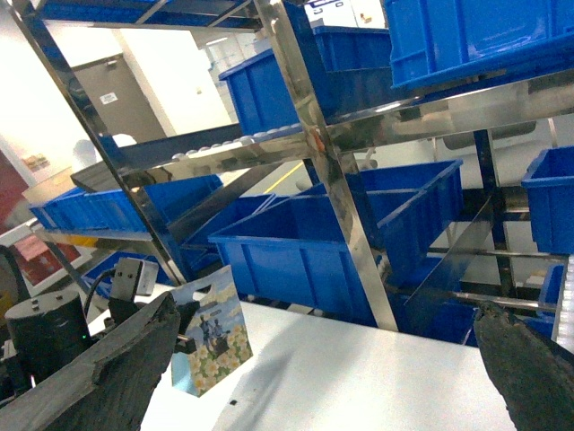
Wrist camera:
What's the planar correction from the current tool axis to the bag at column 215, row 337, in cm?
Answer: It's 12.5 cm left and 32.3 cm down in the gripper's frame.
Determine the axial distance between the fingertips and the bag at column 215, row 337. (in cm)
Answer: The bag at column 215, row 337: 28.0 cm.
